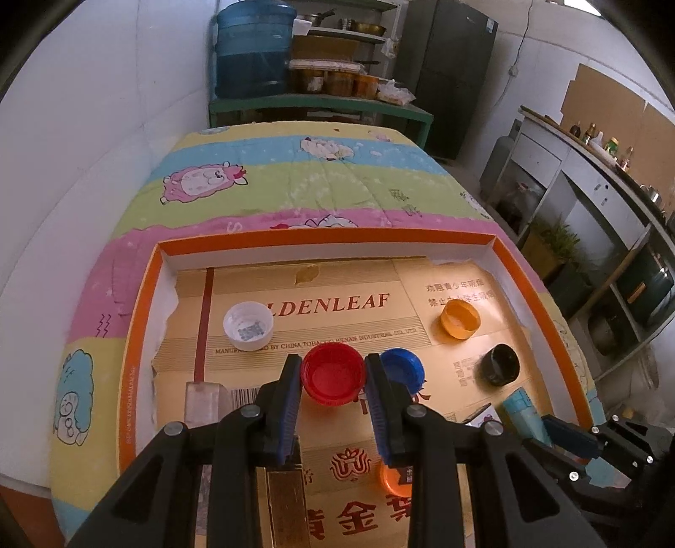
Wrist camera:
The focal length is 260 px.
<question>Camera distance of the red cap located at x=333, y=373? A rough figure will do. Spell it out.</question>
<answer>twelve centimetres</answer>
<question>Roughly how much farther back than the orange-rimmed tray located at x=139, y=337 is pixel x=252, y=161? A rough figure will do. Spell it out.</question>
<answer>twenty centimetres</answer>
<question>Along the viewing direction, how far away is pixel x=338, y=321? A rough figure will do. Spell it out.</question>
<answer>seventeen centimetres</answer>
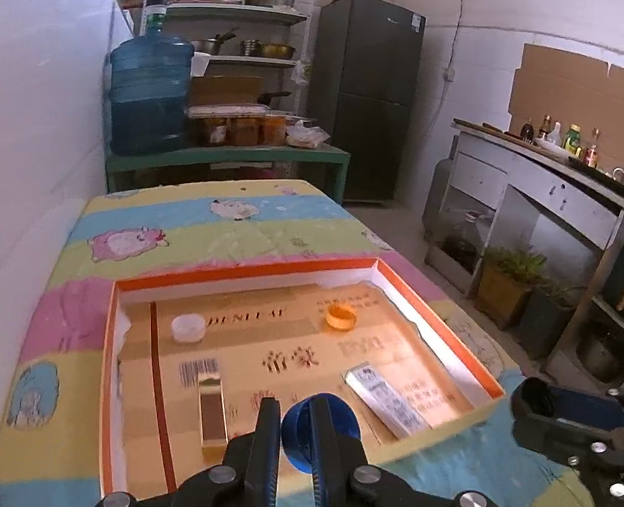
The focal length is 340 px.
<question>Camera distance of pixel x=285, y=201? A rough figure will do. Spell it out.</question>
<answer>sixty-six centimetres</answer>
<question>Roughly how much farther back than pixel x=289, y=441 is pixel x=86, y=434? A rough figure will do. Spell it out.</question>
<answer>seven centimetres</answer>
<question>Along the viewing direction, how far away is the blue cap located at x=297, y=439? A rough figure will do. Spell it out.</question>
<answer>eleven centimetres</answer>
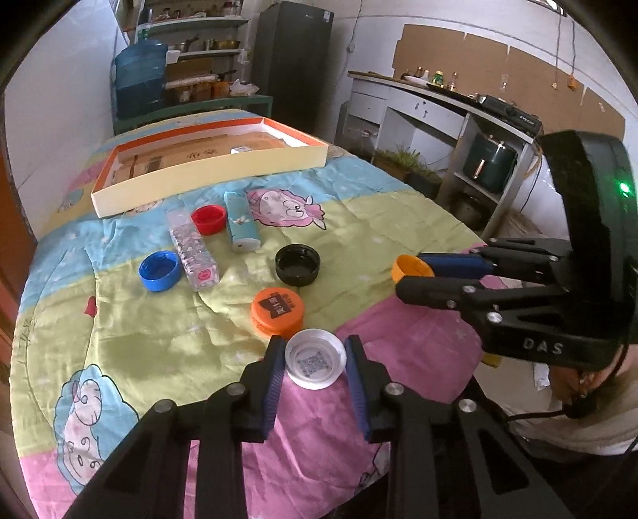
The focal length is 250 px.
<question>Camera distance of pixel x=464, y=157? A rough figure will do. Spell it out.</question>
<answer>one hundred one centimetres</answer>
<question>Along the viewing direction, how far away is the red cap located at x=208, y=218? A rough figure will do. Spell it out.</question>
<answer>nineteen centimetres</answer>
